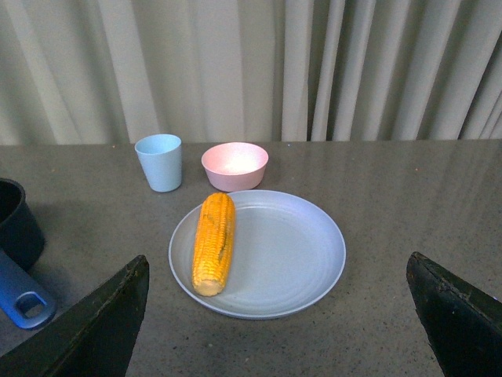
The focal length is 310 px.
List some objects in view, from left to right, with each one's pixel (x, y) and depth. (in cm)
black pot with blue handle: [29, 306]; 26.3 cm
light blue cup: [159, 155]; 49.4 cm
yellow corn cob: [213, 245]; 37.0 cm
pink bowl: [232, 166]; 60.1 cm
white plate: [289, 253]; 41.4 cm

